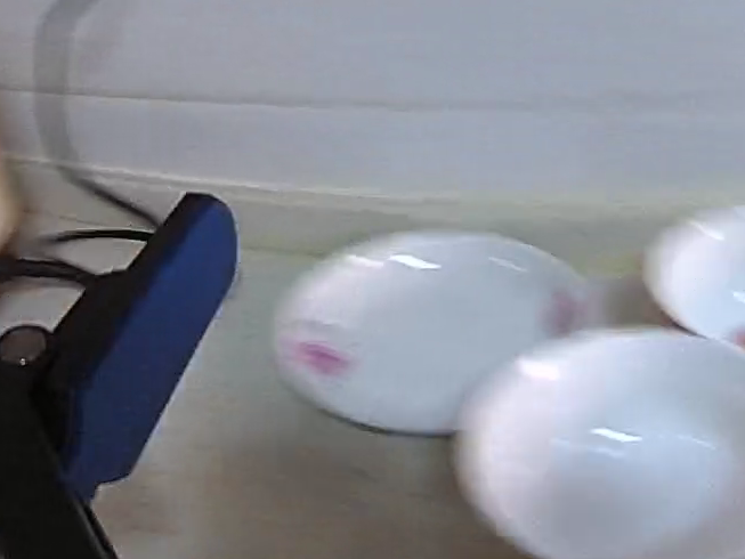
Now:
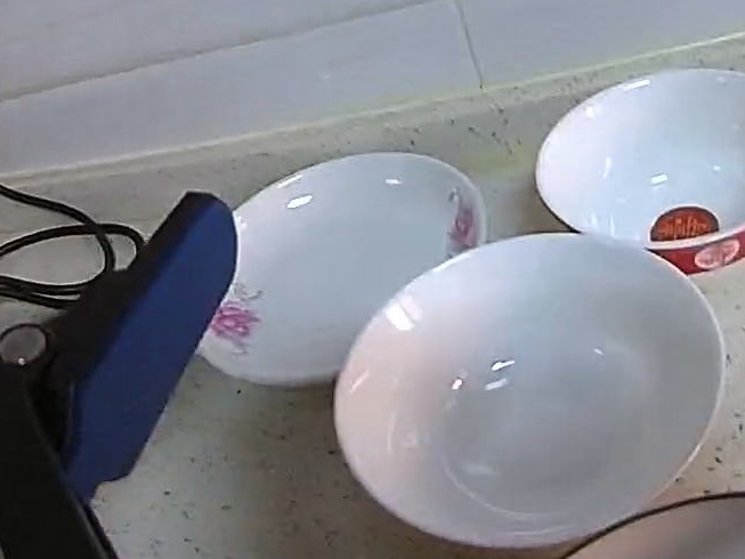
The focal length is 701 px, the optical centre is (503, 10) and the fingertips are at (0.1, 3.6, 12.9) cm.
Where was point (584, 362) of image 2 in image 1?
[684, 439]
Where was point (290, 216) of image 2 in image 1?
[399, 277]
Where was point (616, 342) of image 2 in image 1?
[716, 425]
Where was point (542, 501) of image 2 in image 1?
[644, 547]
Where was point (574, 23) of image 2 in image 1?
[692, 153]
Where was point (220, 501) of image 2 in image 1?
[302, 523]
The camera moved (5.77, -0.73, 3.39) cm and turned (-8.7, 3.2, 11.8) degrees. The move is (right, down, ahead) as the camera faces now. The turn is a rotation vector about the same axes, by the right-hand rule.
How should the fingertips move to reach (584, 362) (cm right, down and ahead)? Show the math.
Same point in image 1: (684, 439)
Lens distortion: too large to triangulate
Estimated depth ≈ 22.6 cm
Right of the camera ≈ 2.9 cm
Down from the camera ≈ 12.5 cm
Offset = (right, down, depth) − fingertips = (2.9, 12.5, 22.6) − (0.1, 3.6, 12.9) = (2.8, 8.9, 9.7) cm
Between the fingers? no
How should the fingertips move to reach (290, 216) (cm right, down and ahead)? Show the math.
Same point in image 1: (399, 277)
Lens distortion: too large to triangulate
Estimated depth ≈ 35.4 cm
Right of the camera ≈ -11.5 cm
Down from the camera ≈ 11.1 cm
Offset = (right, down, depth) − fingertips = (-11.5, 11.1, 35.4) − (0.1, 3.6, 12.9) = (-11.6, 7.5, 22.5) cm
Between the fingers? no
